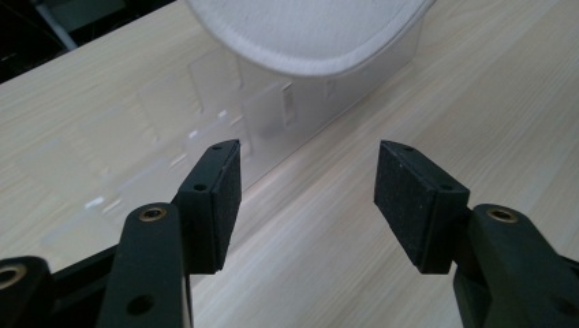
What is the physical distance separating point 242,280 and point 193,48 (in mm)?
282

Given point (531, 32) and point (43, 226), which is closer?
point (43, 226)

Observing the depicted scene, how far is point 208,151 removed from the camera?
0.101 metres

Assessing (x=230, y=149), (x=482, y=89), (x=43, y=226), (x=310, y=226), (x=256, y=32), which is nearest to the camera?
(x=230, y=149)

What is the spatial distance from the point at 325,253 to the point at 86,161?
16.6 centimetres

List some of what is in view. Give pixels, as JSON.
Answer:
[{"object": "clear plastic container", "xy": [301, 103]}]

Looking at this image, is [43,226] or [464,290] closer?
[464,290]

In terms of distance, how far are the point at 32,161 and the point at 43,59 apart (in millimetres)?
1663

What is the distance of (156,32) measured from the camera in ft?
1.280

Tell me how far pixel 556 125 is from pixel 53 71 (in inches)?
20.12

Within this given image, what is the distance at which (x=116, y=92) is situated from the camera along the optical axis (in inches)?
12.33

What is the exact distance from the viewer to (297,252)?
18.7cm

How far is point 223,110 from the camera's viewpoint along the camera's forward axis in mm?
262

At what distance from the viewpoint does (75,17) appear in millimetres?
1253

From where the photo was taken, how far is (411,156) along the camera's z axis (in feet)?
0.316

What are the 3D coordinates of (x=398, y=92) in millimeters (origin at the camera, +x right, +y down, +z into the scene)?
(98, -63, 263)

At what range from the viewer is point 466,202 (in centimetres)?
7.7

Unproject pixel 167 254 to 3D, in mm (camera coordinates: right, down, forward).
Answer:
(-24, 19, 60)
